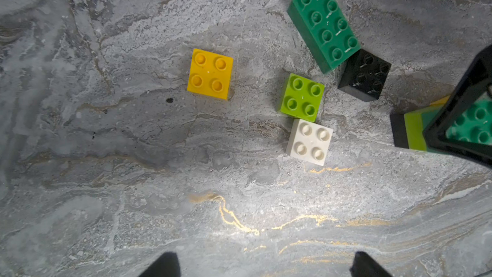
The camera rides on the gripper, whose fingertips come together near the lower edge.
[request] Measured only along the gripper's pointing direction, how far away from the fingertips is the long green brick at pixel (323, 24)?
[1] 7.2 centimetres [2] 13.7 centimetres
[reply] [2]
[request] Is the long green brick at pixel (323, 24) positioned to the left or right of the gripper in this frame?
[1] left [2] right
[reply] [2]
